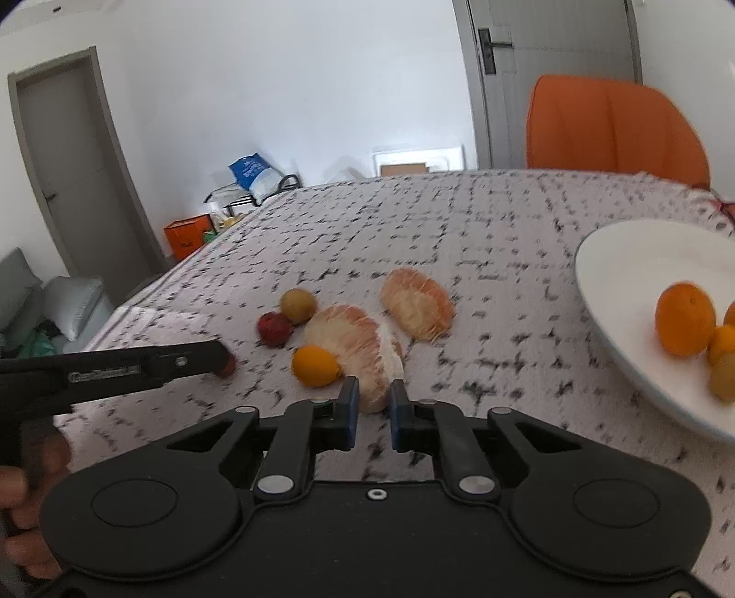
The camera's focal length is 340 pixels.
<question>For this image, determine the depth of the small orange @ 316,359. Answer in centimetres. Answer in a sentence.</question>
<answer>Seen from the camera, the small orange @ 316,359 lies at a depth of 18.4 cm.</answer>
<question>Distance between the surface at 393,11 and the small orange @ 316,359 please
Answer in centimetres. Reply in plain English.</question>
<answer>Straight-line distance, the surface at 393,11 to the small orange @ 316,359: 173.4 cm.</answer>
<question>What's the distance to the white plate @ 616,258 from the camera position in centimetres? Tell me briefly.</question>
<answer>The scene depth at the white plate @ 616,258 is 19.3 cm.</answer>
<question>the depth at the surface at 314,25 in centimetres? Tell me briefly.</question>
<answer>The depth of the surface at 314,25 is 130.8 cm.</answer>
